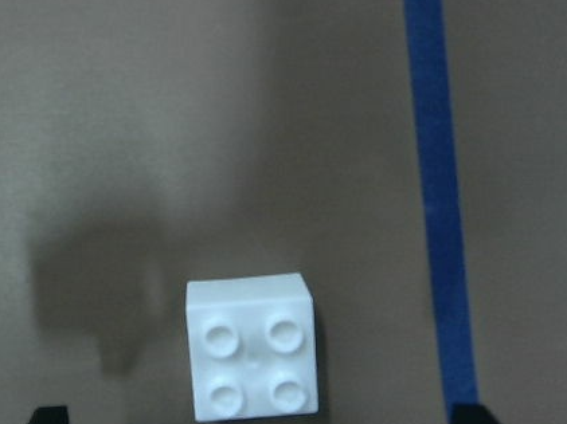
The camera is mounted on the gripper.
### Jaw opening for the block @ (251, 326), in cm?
3 centimetres

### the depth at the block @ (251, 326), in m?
0.17 metres

